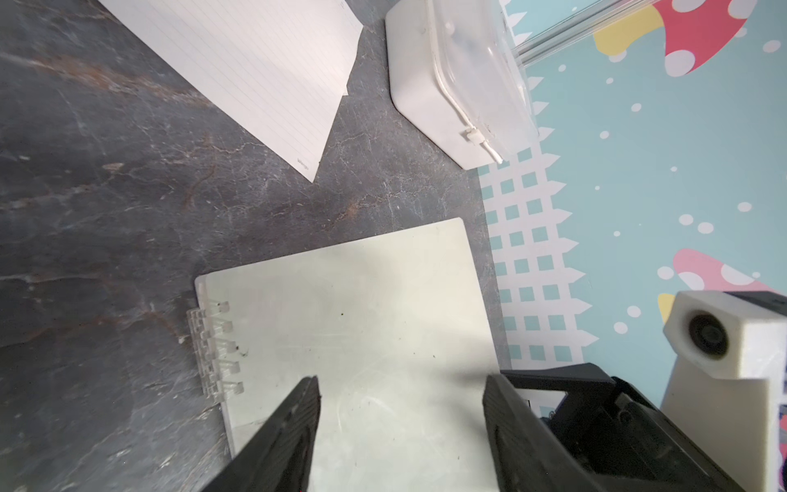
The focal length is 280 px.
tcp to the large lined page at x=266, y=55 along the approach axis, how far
Something like 17.4 cm.
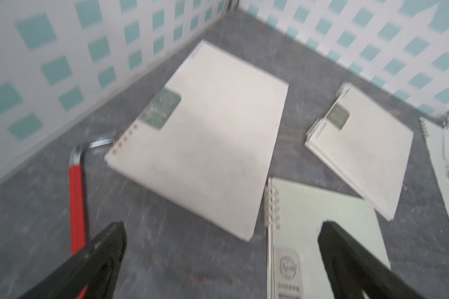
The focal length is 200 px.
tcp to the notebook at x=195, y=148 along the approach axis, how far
Something like 15.4 cm.
